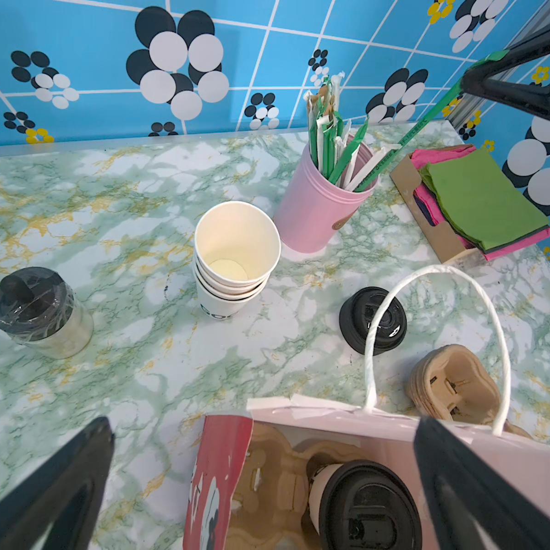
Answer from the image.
If the shaker jar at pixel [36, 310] and the black lid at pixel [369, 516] were packed into a tray keeping their left-to-right order from the photo, which end would the black lid go in, left or right? Format: JSON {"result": "right"}
Gripper's leading side when heading for the shaker jar, camera view: right or left? Format: JSON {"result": "left"}
When the gripper slides sideways to push the black lid, which side of the gripper trails, right or left, from the camera's view? Format: JSON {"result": "left"}
